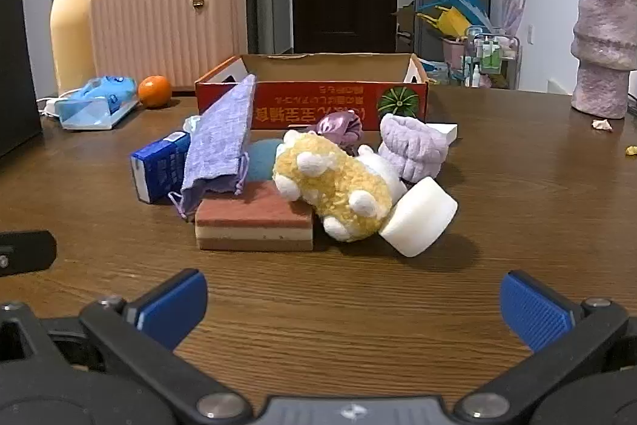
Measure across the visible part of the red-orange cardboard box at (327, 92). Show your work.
Actual size ≈ 31.9 cm
Endpoints: (195, 92), (427, 92)
Size in the image = 427 - 195 = 232 px
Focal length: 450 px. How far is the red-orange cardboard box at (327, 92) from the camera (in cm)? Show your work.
Distance = focal length × actual size / size in the image = 450 × 31.9 / 232 = 61.9 cm
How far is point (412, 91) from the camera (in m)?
0.589
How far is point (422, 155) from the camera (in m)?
0.450
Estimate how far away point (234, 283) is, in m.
0.320
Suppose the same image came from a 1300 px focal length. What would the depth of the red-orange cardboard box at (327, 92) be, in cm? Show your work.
Distance = focal length × actual size / size in the image = 1300 × 31.9 / 232 = 178.8 cm
